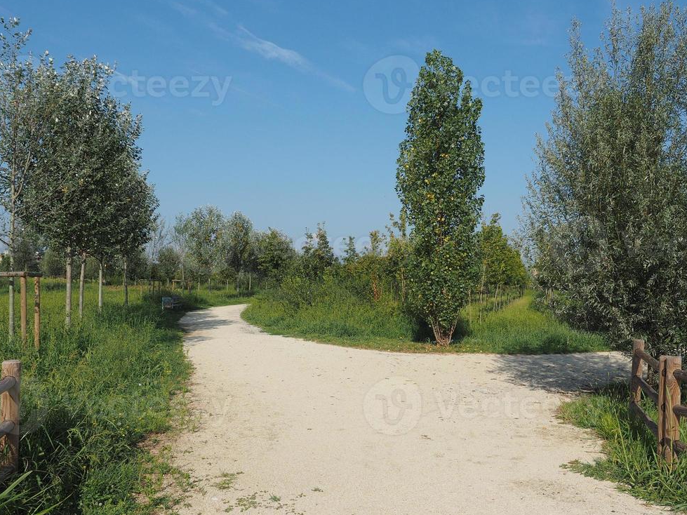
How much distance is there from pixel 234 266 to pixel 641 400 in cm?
3654

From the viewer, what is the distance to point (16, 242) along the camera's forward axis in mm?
11345

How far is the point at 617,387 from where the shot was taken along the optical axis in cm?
938

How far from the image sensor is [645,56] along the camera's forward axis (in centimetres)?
779

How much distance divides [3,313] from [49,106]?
20.5 feet

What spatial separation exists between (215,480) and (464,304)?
10.1 meters

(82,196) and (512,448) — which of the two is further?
(82,196)

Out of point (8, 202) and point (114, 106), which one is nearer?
point (8, 202)

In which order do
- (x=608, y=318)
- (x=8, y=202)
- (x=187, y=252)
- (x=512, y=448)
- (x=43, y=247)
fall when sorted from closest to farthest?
(x=512, y=448) → (x=608, y=318) → (x=8, y=202) → (x=43, y=247) → (x=187, y=252)

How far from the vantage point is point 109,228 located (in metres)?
13.2

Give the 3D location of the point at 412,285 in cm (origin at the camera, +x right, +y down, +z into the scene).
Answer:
(182, 73, 1472)

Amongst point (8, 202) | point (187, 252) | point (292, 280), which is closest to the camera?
point (8, 202)

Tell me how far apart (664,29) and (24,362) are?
10.1 metres

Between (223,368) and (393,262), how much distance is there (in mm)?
10031

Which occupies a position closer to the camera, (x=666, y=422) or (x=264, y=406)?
(x=666, y=422)

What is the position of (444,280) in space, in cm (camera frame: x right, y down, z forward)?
(257, 58, 1417)

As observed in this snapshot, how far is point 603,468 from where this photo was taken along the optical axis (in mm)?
5733

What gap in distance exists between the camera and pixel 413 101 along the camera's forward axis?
14.7 meters

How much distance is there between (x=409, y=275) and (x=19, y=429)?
10.9 metres

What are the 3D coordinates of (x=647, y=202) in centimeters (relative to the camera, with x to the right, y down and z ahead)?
(388, -70, 698)

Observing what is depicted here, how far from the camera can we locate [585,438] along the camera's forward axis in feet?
22.6

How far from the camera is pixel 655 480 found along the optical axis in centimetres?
515

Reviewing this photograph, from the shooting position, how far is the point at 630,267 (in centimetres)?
741
